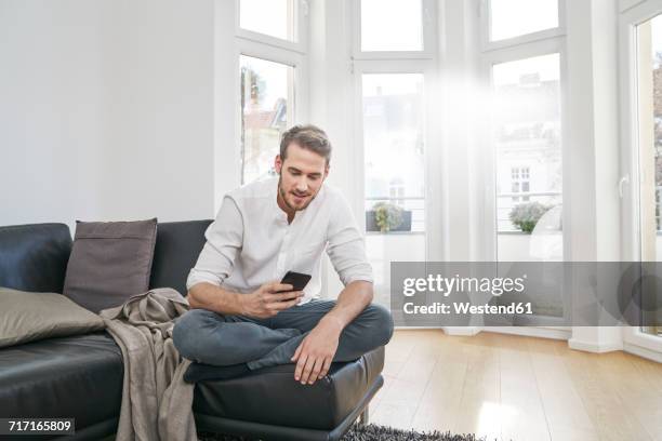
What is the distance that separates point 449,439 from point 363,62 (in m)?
2.96

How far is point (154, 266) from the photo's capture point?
93.1 inches

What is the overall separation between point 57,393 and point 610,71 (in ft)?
11.4

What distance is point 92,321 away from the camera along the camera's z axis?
1.93m

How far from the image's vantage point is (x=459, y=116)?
3.87m

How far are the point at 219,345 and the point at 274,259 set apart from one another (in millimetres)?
391

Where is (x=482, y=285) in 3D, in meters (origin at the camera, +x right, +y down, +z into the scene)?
(1.15, 0.49, 3.90)

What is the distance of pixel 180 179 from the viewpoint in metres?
3.30

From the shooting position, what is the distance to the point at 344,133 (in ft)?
12.9

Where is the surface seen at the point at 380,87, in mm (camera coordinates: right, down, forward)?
(386, -1048, 4055)

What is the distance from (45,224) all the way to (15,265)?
1.04ft

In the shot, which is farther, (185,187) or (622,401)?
(185,187)

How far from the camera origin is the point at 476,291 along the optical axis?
3.91m

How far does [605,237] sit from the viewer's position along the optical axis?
3283mm

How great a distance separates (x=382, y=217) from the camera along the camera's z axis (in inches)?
158

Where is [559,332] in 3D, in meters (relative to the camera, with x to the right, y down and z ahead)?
(1.58, 0.78, 3.58)

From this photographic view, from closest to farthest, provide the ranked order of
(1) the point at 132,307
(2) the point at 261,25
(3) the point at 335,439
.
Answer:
(3) the point at 335,439 → (1) the point at 132,307 → (2) the point at 261,25

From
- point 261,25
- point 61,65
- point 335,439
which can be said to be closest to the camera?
point 335,439

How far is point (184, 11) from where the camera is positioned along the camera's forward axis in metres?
3.29

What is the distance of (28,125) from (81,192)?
467 millimetres

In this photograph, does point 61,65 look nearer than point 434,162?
Yes

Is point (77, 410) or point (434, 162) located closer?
point (77, 410)

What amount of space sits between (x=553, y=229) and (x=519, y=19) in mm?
1541
